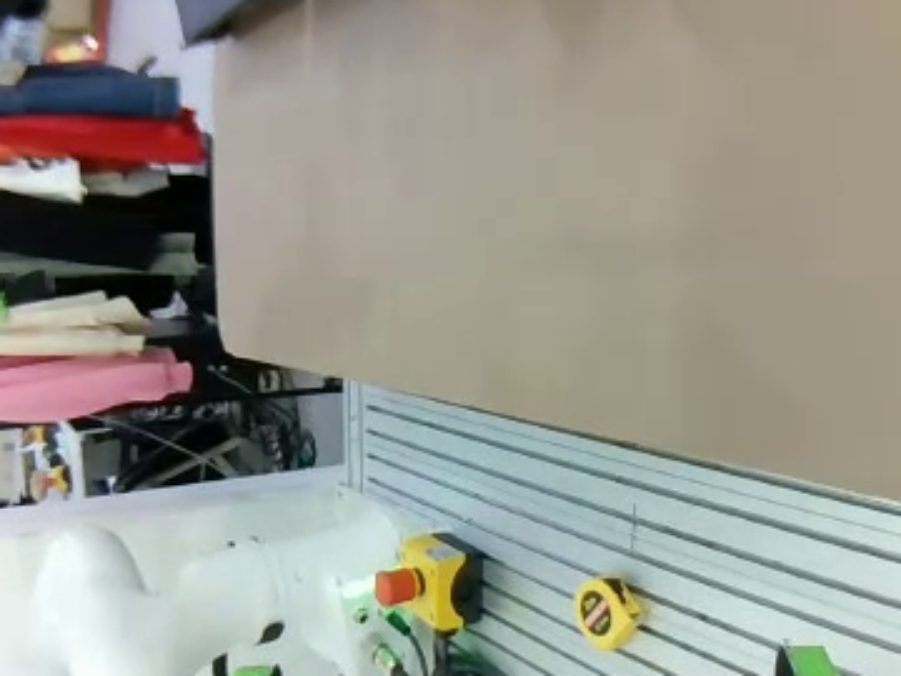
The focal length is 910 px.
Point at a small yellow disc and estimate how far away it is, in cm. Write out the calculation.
Pixel: (604, 609)
Edge pixels: (609, 577), (609, 649)
Span in pixels = 649 - 577 = 72 px
Actual span ≈ 6.2 cm
Distance = focal length × actual span / span in pixels = 910 × 6.2 / 72 = 78.4 cm
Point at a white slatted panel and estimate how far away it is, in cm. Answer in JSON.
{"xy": [767, 624], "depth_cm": 63.6}
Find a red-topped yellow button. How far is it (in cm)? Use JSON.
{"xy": [421, 582], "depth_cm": 90.6}
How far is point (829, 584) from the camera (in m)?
0.58
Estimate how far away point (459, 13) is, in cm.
62.5
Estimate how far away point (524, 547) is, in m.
0.87
